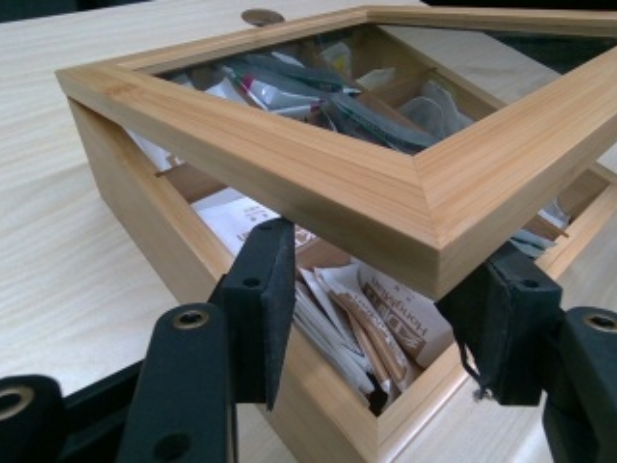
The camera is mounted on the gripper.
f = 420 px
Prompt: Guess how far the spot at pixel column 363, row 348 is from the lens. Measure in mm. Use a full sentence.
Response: The spot at pixel column 363, row 348 has a depth from the camera of 169 millimeters.

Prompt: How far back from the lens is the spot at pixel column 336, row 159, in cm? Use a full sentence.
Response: The spot at pixel column 336, row 159 has a depth from the camera of 9.4 centimeters.

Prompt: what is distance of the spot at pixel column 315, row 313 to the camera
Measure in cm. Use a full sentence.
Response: The camera is separated from the spot at pixel column 315, row 313 by 16.4 centimeters.

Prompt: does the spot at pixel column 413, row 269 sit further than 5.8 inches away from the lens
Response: no

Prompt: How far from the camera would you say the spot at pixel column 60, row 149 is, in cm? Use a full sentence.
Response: From where the picture was taken, the spot at pixel column 60, row 149 is about 30.3 centimeters away.

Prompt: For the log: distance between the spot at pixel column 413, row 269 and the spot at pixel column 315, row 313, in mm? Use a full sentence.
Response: The distance of the spot at pixel column 413, row 269 from the spot at pixel column 315, row 313 is about 95 millimeters.

